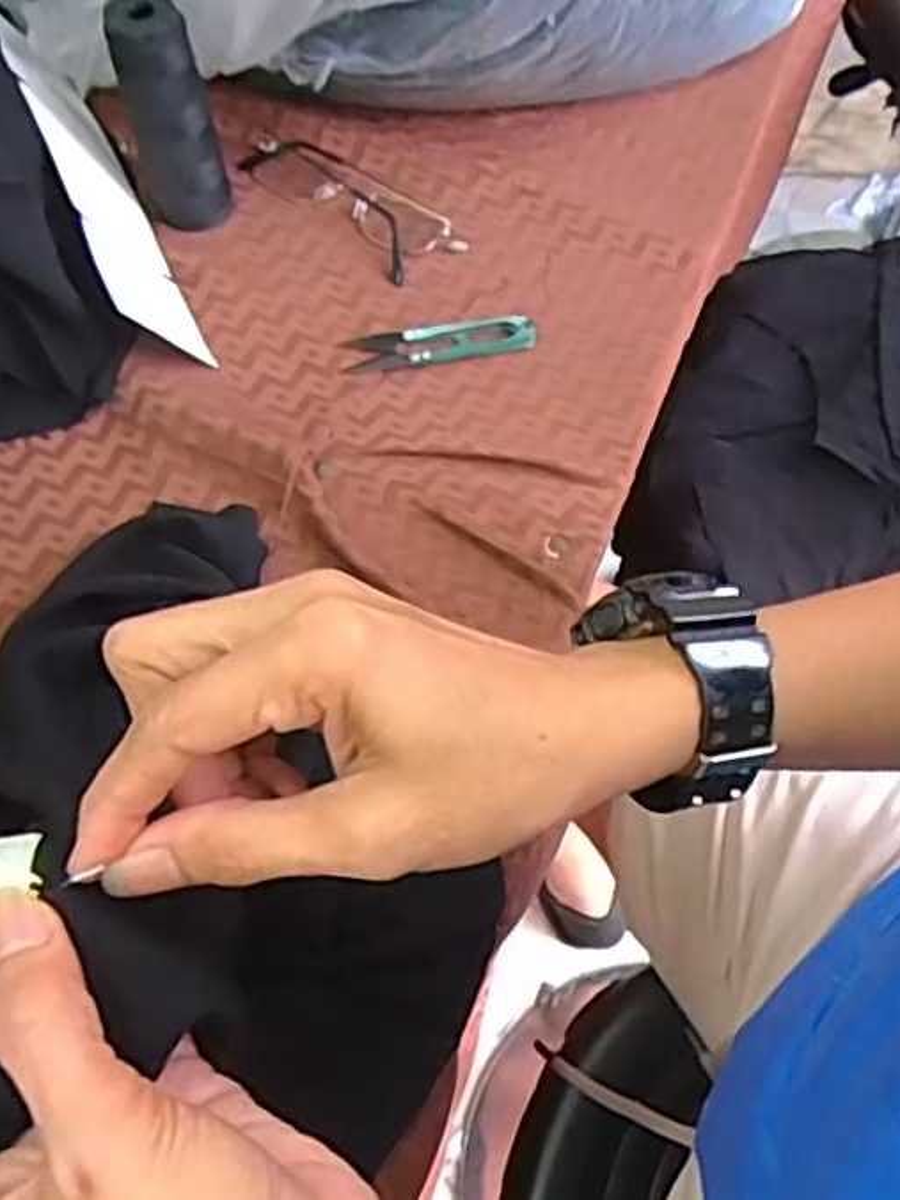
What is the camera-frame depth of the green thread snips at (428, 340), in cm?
54.2
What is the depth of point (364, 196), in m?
0.571
